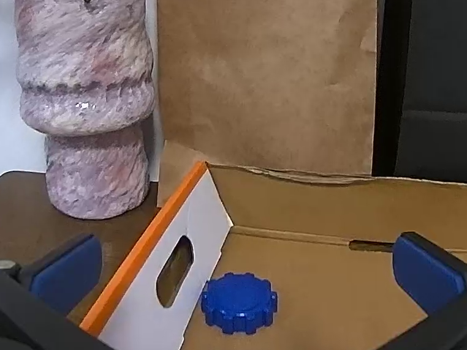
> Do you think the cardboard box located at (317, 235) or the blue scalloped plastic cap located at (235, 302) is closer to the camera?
The blue scalloped plastic cap.
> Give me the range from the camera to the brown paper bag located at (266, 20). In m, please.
Depth: 0.401 m.
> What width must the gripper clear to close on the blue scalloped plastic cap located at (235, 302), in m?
Around 0.054 m, I'd say.
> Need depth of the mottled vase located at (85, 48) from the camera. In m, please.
It's roughly 0.362 m from the lens.
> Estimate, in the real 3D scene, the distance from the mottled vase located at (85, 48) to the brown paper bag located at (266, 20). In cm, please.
Close to 15.9 cm.
